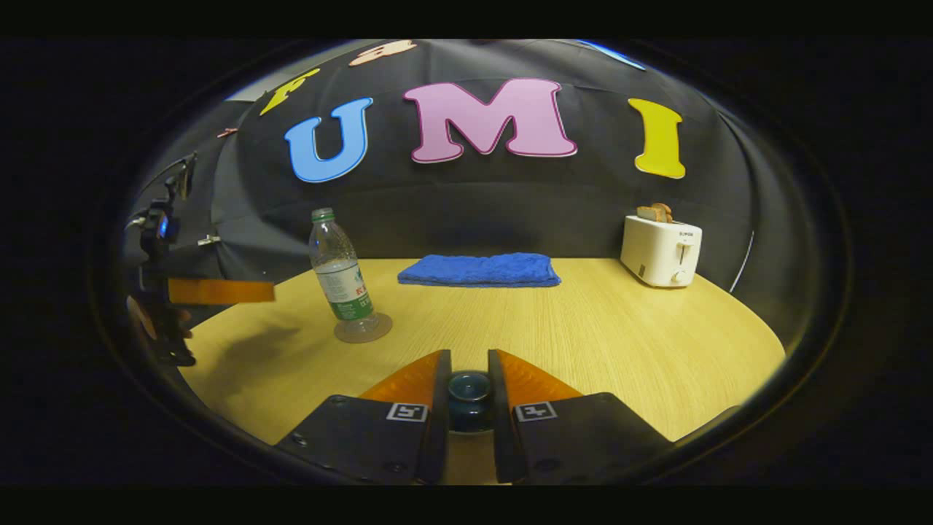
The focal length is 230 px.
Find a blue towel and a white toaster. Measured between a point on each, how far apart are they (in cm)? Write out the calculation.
Blue towel: at (516, 270), depth ≈ 53.7 cm
White toaster: at (659, 243), depth ≈ 35.4 cm
Gap across the image ≈ 28.3 cm
Depth gap = 53.7 - 35.4 = 18.3 cm
Straight-line distance = sqrt(gap across the image^2 + depth gap^2) = sqrt(28.3^2 + 18.3^2) = 33.7 cm
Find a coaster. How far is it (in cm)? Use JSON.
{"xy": [348, 336], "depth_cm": 32.8}
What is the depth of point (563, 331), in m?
0.32
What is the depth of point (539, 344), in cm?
29.3
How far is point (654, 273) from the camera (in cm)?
38.2
